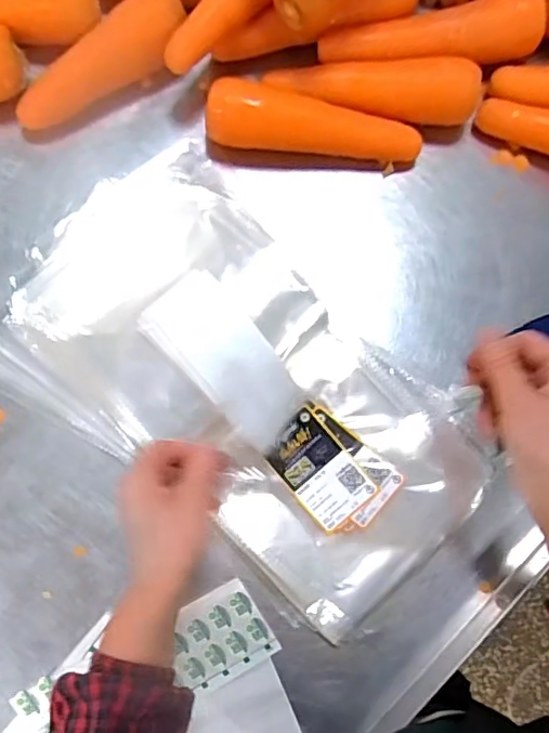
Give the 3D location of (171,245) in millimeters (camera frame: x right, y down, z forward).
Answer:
(-90, -99, 548)

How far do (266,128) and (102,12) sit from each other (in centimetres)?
17.6

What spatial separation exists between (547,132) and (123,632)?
561 millimetres

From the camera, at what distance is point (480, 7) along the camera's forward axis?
2.013ft

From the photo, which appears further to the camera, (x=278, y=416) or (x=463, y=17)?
(x=463, y=17)

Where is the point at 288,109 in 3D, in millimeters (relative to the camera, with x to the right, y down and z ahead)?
(10, -213, 579)

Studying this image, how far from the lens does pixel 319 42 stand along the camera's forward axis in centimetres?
60.8

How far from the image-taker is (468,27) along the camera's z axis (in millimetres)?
595

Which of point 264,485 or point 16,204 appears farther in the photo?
point 16,204

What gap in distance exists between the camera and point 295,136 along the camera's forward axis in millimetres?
590

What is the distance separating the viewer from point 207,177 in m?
0.576

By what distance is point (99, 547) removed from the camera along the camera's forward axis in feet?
1.666

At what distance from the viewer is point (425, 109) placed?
23.67 inches

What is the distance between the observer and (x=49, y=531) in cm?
51.2

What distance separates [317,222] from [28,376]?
286 mm

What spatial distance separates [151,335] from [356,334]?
17.6cm

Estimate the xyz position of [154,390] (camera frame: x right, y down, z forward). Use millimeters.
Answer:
(-100, 22, 503)

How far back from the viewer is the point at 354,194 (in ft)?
1.958

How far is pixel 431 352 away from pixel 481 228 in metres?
0.123

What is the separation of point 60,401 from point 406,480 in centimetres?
30.8
